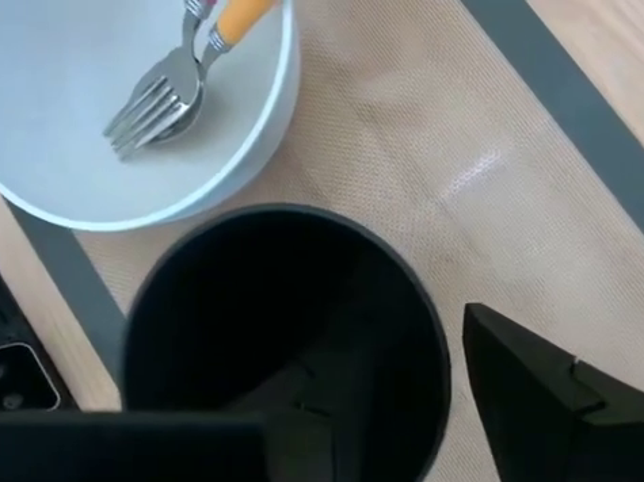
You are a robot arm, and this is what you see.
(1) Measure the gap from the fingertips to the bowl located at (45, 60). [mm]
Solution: Distance is 222 mm.
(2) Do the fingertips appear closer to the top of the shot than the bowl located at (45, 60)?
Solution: No.
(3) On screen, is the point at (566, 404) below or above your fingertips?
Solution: The point at (566, 404) appears below the fingertips in the image.
